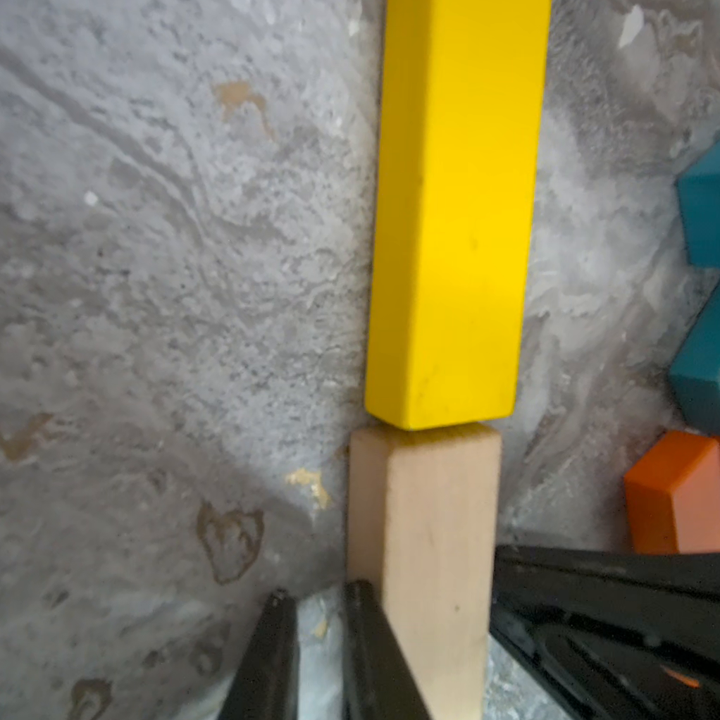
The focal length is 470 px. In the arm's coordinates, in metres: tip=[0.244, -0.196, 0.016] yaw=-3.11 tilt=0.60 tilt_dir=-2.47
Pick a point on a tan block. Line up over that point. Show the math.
Tan block: at (424, 509)
Going straight down, the gripper lands at: (313, 592)
Gap right in the picture ≈ 0.016 m
Gap up in the picture ≈ 0.020 m
Picture right, in the arm's axes = (cos(yaw), sin(yaw)) = (cos(-3.11), sin(-3.11)) = (-1.000, -0.032)
Picture up, in the arm's axes = (-sin(yaw), cos(yaw)) = (0.032, -1.000)
Move = gap right × picture right + gap up × picture up = 0.016 × (-1.000, -0.032) + 0.020 × (0.032, -1.000) = (-0.015, -0.021) m
Target = tip + move = (0.244, -0.196) + (-0.015, -0.021) = (0.229, -0.217) m
Distance to move = √((-0.015)² + (-0.021)²) = 0.026 m
Lined up before moving (within 0.02 m)? 0.026 ≥ 0.02, so no
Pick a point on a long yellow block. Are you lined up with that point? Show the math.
Long yellow block: at (454, 180)
Going straight down, the gripper lands at: (313, 592)
Gap right in the picture ≈ 0.020 m
Gap up in the picture ≈ 0.076 m
Picture right, in the arm's axes = (cos(yaw), sin(yaw)) = (cos(-3.11), sin(-3.11)) = (-1.000, -0.032)
Picture up, in the arm's axes = (-sin(yaw), cos(yaw)) = (0.032, -1.000)
Move = gap right × picture right + gap up × picture up = 0.020 × (-1.000, -0.032) + 0.076 × (0.032, -1.000) = (-0.018, -0.077) m
Target = tip + move = (0.244, -0.196) + (-0.018, -0.077) = (0.226, -0.273) m
Distance to move = √((-0.018)² + (-0.077)²) = 0.079 m
Lined up (within 0.02 m)? 0.079 ≥ 0.02, so no
